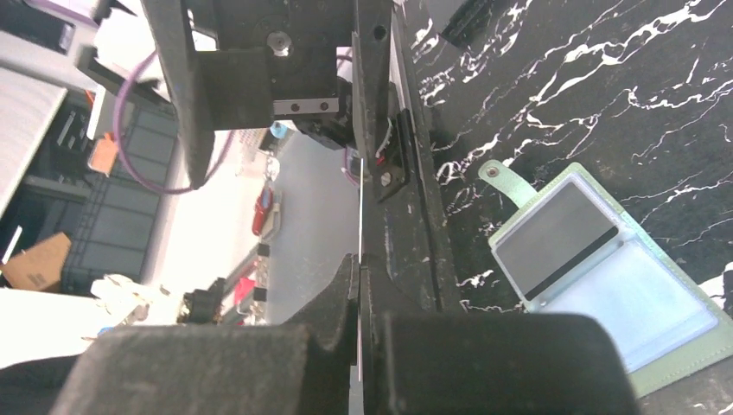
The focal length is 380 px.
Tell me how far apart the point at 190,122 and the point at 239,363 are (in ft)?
0.596

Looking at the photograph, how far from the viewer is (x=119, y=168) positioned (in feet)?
7.314

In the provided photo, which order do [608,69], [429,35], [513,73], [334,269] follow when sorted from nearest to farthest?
[608,69], [513,73], [429,35], [334,269]

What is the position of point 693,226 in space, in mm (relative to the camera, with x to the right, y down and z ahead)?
(202, 9, 229)

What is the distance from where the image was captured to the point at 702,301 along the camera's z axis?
0.210 m

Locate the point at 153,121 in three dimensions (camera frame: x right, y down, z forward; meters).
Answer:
(-1.436, -0.604, 2.498)

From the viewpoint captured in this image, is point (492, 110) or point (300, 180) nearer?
point (492, 110)

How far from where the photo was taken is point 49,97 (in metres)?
2.560

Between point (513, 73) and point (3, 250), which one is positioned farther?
point (3, 250)

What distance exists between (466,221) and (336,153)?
14.56 inches

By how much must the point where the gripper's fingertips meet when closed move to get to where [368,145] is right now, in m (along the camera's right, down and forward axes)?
(0.009, -0.052, 0.047)

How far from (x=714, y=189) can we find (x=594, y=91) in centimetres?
12.0

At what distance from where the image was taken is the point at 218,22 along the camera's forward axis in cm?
22.6

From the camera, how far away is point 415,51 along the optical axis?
0.564m

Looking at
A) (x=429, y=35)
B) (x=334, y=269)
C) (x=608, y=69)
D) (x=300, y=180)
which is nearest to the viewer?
(x=608, y=69)

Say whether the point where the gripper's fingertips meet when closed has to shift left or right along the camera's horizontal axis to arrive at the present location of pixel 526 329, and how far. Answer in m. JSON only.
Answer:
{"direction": "right", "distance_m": 0.022}

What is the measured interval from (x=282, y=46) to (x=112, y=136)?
260.3 cm

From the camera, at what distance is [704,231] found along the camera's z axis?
0.735 ft

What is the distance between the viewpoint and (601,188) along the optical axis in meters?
0.279

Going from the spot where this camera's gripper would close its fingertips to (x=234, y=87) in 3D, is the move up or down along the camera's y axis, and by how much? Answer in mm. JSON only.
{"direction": "up", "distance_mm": 96}

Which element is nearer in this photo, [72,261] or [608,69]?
[608,69]

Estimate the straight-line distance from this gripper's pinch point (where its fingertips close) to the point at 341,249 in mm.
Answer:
450

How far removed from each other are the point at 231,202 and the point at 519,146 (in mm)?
1031

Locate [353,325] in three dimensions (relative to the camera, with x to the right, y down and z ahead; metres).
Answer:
(-0.003, 0.024, 0.078)

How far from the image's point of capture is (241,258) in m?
0.991

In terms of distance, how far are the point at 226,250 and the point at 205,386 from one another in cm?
119.8

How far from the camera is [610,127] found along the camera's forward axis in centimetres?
28.8
